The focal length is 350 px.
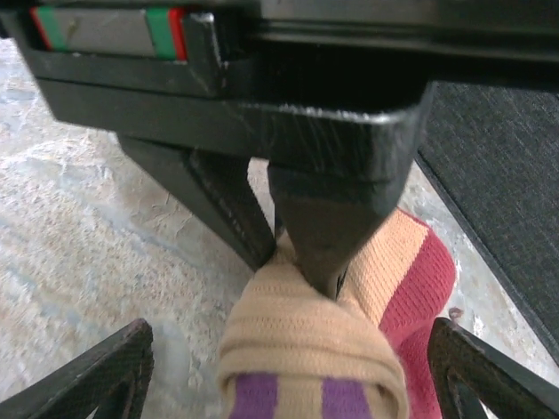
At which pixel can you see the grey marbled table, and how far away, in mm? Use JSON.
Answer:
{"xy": [103, 229], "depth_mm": 120}

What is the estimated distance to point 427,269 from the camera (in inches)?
5.29

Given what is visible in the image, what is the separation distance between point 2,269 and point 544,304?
0.31 m

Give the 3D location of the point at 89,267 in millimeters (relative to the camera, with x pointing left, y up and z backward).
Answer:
(61, -19, -111)

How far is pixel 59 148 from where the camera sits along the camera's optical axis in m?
0.13

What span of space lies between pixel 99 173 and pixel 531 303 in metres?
0.29

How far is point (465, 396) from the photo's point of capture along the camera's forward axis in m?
0.08

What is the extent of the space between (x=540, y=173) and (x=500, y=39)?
0.781 ft

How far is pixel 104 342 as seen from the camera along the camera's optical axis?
77mm

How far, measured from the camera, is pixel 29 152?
119mm

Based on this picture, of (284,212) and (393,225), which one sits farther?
(393,225)

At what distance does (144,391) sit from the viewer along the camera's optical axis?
8.9 centimetres

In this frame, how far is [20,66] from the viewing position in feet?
0.44

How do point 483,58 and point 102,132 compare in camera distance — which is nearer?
point 483,58

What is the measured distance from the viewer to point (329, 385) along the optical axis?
0.08 m

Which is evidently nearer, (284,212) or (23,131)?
(284,212)

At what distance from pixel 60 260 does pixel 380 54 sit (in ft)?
0.36

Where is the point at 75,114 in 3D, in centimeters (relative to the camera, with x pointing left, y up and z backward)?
(3.8, 1.8, -6.4)
